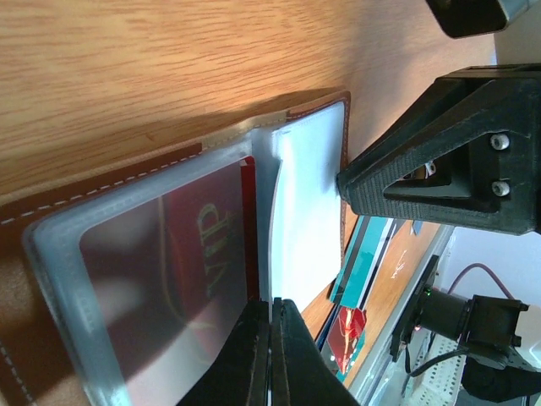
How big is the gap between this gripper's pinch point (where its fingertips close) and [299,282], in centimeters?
5.5

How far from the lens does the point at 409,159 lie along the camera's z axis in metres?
0.140

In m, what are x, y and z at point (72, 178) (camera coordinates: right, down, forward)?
(-0.043, -0.005, 0.072)

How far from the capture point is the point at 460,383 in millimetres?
841

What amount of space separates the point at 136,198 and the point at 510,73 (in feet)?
0.515

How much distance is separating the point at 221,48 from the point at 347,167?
9.0 centimetres

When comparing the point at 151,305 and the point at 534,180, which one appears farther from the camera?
the point at 534,180

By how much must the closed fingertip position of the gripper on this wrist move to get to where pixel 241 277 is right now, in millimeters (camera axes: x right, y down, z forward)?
(-10, -6, 24)

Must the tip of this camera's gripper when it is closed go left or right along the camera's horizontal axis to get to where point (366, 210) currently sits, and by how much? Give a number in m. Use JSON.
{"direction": "right", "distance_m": 0.045}

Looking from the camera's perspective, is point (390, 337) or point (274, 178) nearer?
point (274, 178)

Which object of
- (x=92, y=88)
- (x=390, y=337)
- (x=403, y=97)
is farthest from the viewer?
(x=390, y=337)

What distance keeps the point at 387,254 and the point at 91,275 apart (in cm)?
28.7

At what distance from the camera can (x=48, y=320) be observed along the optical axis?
7.4 cm

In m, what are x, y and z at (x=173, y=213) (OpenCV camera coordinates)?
(-0.026, 0.004, 0.090)

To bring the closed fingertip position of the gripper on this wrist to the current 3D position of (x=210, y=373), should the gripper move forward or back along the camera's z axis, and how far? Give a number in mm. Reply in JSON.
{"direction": "back", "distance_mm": 38}

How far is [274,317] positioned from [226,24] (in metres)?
0.082

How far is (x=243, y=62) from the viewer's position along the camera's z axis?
103 millimetres

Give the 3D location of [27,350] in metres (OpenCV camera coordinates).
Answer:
(-0.053, 0.033, 0.072)

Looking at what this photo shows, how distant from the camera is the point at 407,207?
0.492 feet

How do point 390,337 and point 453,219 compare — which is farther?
point 390,337

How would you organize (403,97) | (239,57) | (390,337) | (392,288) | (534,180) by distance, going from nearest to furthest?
1. (239,57)
2. (534,180)
3. (403,97)
4. (392,288)
5. (390,337)

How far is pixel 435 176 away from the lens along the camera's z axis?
178 mm

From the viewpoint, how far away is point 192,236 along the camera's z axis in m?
0.097

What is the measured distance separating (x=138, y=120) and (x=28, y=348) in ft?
0.187

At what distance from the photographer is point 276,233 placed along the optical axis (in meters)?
0.125

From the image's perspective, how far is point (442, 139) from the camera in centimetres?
13.4

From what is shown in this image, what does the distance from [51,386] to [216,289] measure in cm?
5.0
